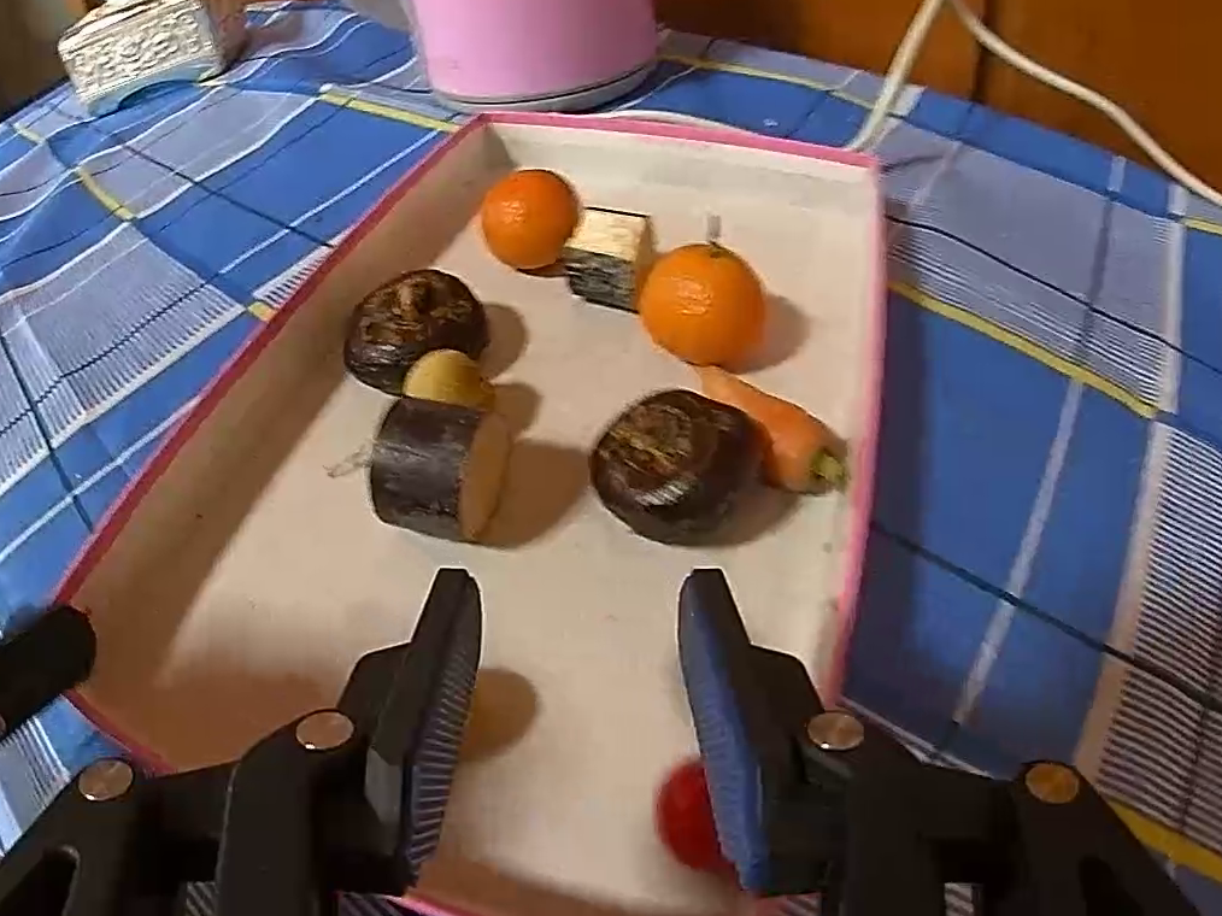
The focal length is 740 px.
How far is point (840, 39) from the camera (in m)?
0.435
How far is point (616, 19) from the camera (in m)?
0.372
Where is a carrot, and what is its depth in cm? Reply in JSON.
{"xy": [805, 456], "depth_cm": 19.0}
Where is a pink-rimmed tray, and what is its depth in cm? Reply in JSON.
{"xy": [242, 570], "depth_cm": 19.6}
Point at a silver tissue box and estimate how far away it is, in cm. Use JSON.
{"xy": [182, 31], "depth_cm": 55.8}
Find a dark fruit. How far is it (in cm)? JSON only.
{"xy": [423, 309], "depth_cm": 23.3}
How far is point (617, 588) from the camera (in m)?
0.186
